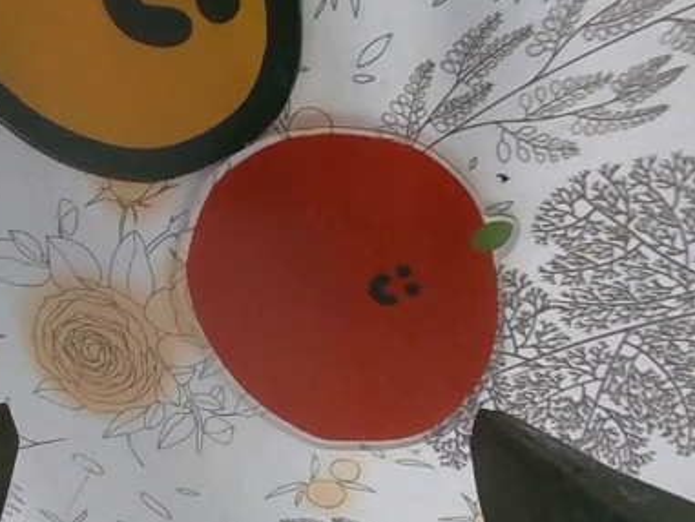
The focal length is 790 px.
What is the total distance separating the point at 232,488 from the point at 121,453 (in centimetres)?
3.6

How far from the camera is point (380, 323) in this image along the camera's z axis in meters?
0.20

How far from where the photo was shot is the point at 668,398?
0.650 ft

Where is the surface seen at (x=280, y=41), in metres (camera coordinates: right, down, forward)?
(-0.015, -0.047, 0.173)

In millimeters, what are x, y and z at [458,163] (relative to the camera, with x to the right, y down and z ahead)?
(24, -21, 180)

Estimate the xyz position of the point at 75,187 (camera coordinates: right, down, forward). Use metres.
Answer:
(-0.069, -0.019, 0.194)

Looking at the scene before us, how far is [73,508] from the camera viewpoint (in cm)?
24.3

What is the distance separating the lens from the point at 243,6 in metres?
0.17

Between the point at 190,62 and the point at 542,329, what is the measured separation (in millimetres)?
104

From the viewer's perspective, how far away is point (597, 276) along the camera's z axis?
187 mm

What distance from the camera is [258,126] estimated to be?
182mm

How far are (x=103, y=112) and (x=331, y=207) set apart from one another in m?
0.06

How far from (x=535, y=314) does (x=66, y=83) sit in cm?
12.4

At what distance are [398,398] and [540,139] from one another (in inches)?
2.93

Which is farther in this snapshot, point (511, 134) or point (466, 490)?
point (466, 490)

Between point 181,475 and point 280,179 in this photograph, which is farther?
point 181,475

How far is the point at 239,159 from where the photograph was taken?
186 millimetres

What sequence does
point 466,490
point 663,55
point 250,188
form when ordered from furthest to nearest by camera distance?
point 466,490
point 250,188
point 663,55

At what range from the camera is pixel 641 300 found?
0.19 m

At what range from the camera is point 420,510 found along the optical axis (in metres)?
0.22

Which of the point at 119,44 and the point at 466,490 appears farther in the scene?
the point at 466,490

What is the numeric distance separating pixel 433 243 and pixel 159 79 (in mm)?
73

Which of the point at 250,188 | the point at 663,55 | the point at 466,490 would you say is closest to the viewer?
the point at 663,55
